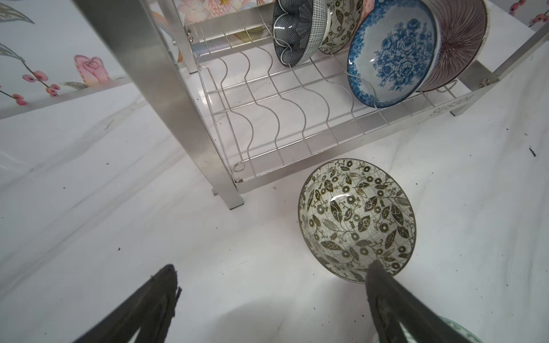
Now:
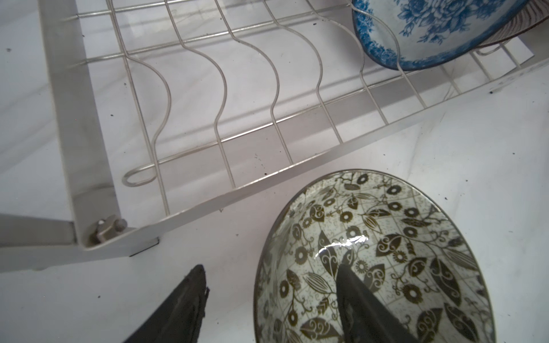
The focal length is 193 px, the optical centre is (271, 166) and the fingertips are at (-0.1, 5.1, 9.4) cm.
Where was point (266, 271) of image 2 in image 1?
[302, 211]
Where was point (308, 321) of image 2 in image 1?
[325, 241]
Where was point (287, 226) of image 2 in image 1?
[312, 187]
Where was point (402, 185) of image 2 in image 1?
[370, 166]
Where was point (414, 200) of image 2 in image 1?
[377, 173]
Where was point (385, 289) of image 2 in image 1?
[370, 229]
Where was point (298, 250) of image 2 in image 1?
[319, 206]
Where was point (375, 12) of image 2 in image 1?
[361, 75]
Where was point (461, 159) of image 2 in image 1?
[428, 159]
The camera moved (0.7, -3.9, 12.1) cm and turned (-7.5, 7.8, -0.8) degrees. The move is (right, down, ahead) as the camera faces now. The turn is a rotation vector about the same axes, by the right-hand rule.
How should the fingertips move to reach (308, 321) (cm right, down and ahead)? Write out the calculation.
Same point in image 1: (325, 241)
Lens distortion: small
With the camera's turn undone = (325, 241) rotated by (7.5, -7.8, 0.8) degrees = (295, 212)
Parallax in y = 212 - 321 = -109 px
Pixels from centre = 212 - 166 = 46 px
Depth = (focal length × move down - pixels from centre × move ahead) / parallax = (193 × (-3.9) - 46 × 12.1) / (-109) = (-752.7 - 556.6) / (-109) = -1309.3 / (-109) = 12.0 cm
Right of the camera ≈ 2.3 cm
Down from the camera ≈ 9.0 cm
From the fingertips = (right, down, depth) - fingertips = (2.3, 9.0, 12.0) - (-0.1, 5.1, 9.4) = (2.4, 3.9, 2.6) cm
Is that point where the fingertips would close? no
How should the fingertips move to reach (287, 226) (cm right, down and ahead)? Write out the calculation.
Same point in image 1: (312, 187)
Lens distortion: small
With the camera's turn undone = (312, 187) rotated by (7.5, -7.8, 0.8) degrees = (285, 162)
Parallax in y = 162 - 226 = -64 px
Pixels from centre = 162 - 166 = -4 px
Depth = (focal length × move down - pixels from centre × move ahead) / parallax = (193 × (-3.9) - (-4) × 12.1) / (-64) = (-752.7 - (-48.4)) / (-64) = -704.3 / (-64) = 11.0 cm
Right of the camera ≈ 0.9 cm
Down from the camera ≈ 3.2 cm
From the fingertips = (right, down, depth) - fingertips = (0.9, 3.2, 11.0) - (-0.1, 5.1, 9.4) = (1.0, -1.9, 1.6) cm
Is that point where the fingertips would close? no
